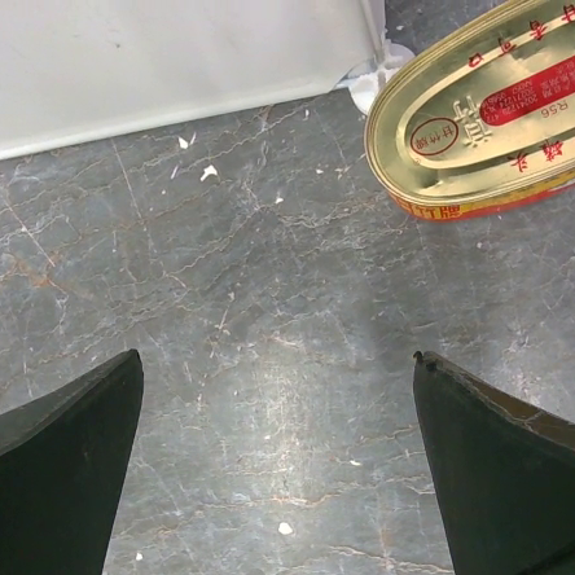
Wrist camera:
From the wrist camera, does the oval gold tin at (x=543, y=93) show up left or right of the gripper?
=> right
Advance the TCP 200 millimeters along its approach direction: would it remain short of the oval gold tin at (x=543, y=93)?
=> No
